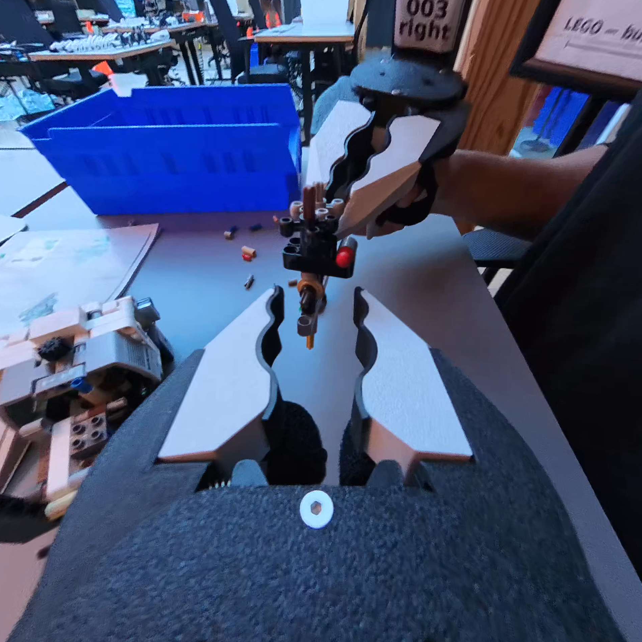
From the camera, how far is pixel (523, 594)?
It's about 0.040 m away.
When you look at this picture and think about how far things are from the camera, which would you say is nearer, pixel (638, 172) or pixel (311, 109)?
pixel (638, 172)
how much deeper in the frame is pixel (520, 12) than pixel (486, 417)
Close to 0.408 m.
Depth-wise, which is further back, pixel (293, 249) or pixel (496, 327)?
It would be pixel (496, 327).
Could you work out the distance between pixel (293, 249) and pixel (496, 327)?
About 0.210 m.
